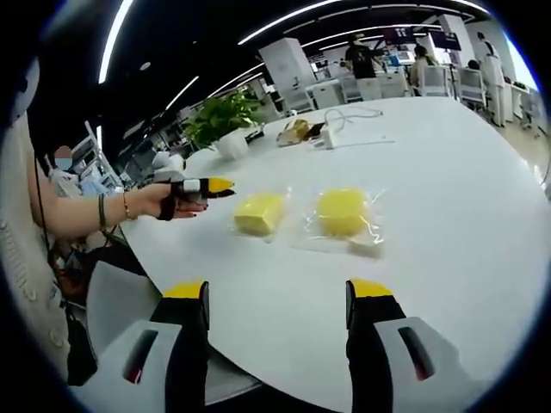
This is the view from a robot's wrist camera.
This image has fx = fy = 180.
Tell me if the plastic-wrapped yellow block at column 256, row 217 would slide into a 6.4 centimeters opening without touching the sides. Nope
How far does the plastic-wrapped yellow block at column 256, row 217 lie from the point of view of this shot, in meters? Somewhere near 0.34 meters.
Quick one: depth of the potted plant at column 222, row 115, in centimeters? Maybe 72 centimeters.
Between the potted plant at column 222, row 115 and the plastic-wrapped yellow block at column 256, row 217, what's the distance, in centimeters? That's roughly 60 centimeters.
